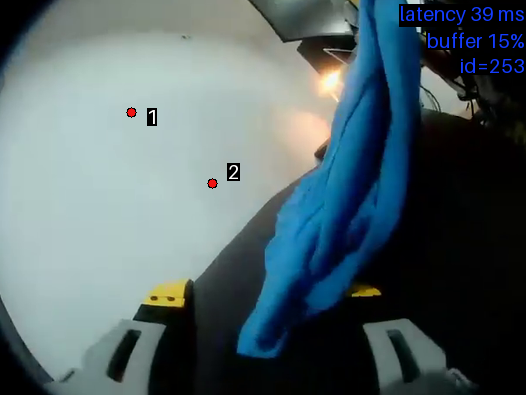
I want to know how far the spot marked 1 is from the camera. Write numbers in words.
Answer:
Fifty-eight centimetres
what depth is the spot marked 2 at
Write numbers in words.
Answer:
Seventy-one centimetres
